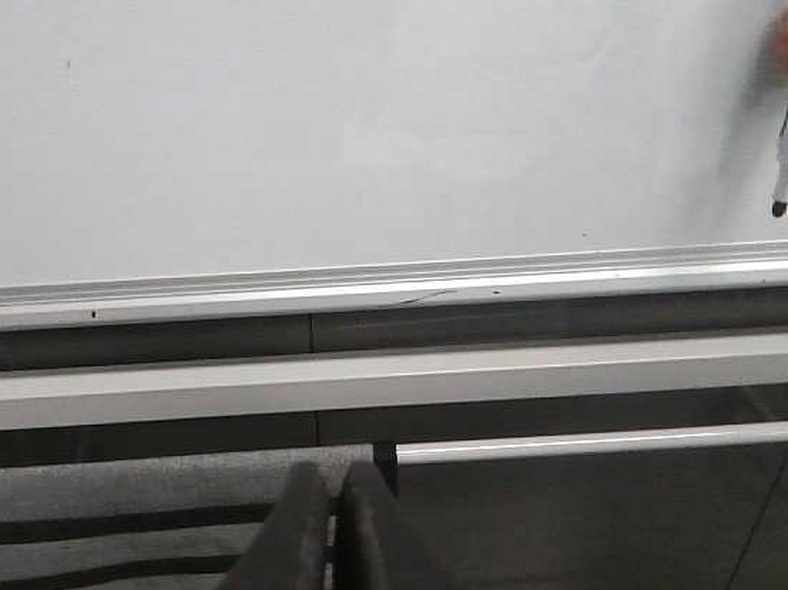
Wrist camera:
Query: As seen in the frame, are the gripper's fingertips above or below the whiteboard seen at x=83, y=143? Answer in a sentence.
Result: In the frame, the gripper's fingertips are below the whiteboard seen at x=83, y=143.
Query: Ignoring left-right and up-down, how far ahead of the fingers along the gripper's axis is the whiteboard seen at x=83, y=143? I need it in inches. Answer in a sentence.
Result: Measured along the approach axis, the fingertips are short of the whiteboard seen at x=83, y=143 by 6.3 in.
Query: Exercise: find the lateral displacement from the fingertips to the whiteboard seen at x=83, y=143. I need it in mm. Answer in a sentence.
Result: To line the gripper up with the whiteboard seen at x=83, y=143, it needs to move 86 mm left.
